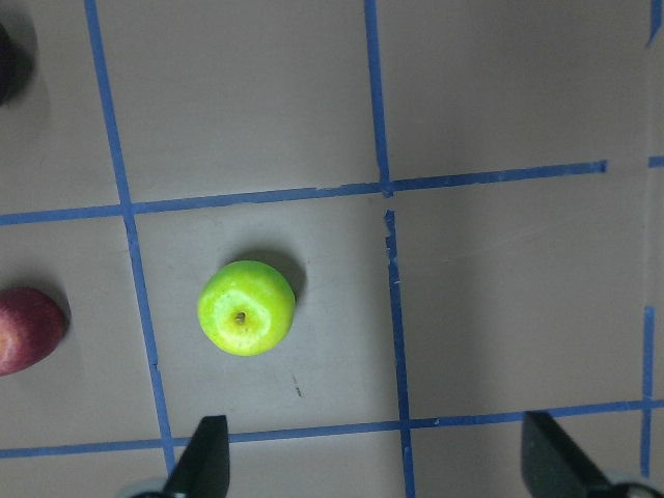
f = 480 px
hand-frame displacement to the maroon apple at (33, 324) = left by 28 cm / down by 4 cm / forward by 26 cm
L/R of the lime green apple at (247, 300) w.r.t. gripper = left
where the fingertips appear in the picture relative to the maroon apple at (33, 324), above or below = below
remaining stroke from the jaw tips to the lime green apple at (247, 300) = 23 cm
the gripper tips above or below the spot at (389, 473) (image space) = above
